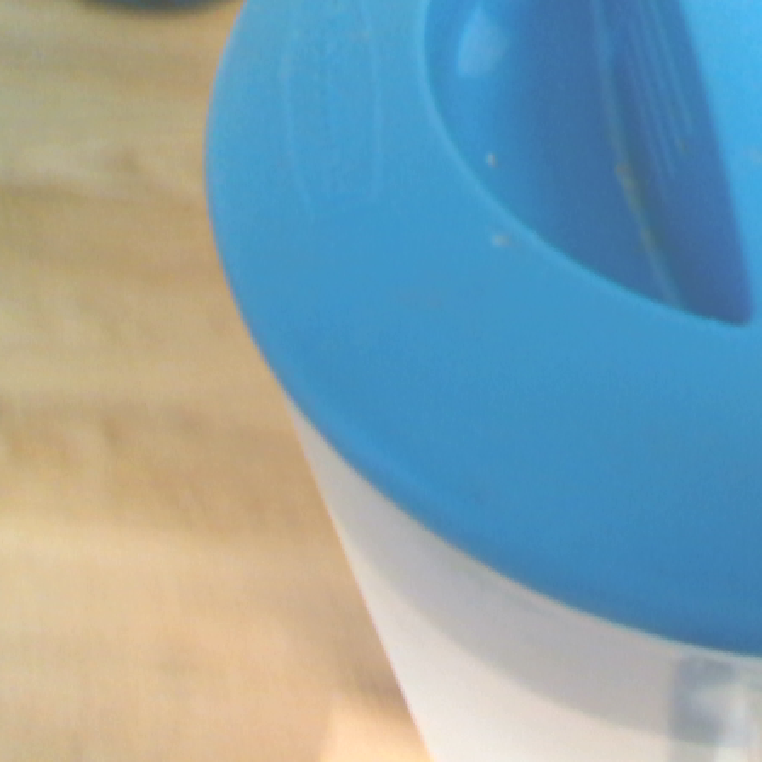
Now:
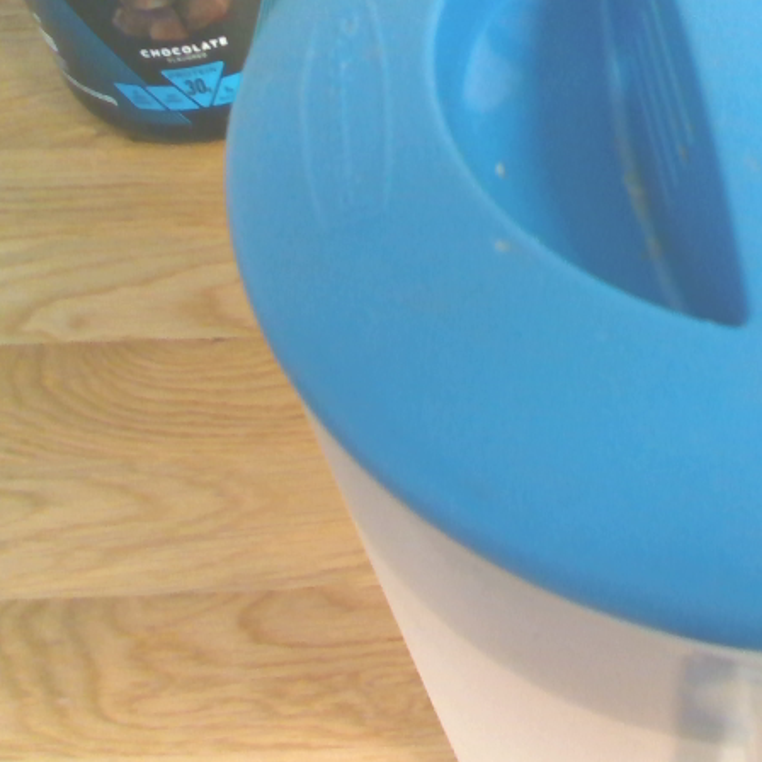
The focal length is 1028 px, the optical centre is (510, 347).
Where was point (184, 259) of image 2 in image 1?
[114, 124]
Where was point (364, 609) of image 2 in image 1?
[218, 452]
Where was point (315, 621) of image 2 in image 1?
[173, 456]
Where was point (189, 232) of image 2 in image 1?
[122, 99]
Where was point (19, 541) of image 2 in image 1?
out of view
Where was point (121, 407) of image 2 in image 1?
[36, 249]
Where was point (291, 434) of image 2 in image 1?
[182, 294]
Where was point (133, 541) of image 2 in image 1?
[27, 366]
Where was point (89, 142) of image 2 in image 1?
[45, 3]
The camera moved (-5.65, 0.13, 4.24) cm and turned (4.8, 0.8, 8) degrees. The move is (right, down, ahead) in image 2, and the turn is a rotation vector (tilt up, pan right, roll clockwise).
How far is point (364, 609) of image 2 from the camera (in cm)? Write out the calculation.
In image 1: (218, 452)
Lens distortion: small
With the camera's turn undone = (218, 452) rotated by (-4.8, -0.8, -8) degrees = (222, 582)
Disparity in x = 222 - 364 = -142 px
Pixels from centre = 222 - 510 = -288 px
Depth = (focal length × move right - pixels from centre × move ahead) / disparity = (1028 × (-5.65) - (-288) × 4.24) / (-142) = (-5808.2 - (-1221.12)) / (-142) = -4587.08 / (-142) = 32.3 cm
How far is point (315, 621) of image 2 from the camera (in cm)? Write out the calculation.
In image 1: (173, 456)
Lens distortion: small
With the camera's turn undone = (173, 456) rotated by (-4.8, -0.8, -8) degrees = (177, 593)
Disparity in x = 177 - 315 = -138 px
Pixels from centre = 177 - 510 = -333 px
Depth = (focal length × move right - pixels from centre × move ahead) / disparity = (1028 × (-5.65) - (-333) × 4.24) / (-138) = (-5808.2 - (-1411.92)) / (-138) = -4396.28 / (-138) = 31.9 cm
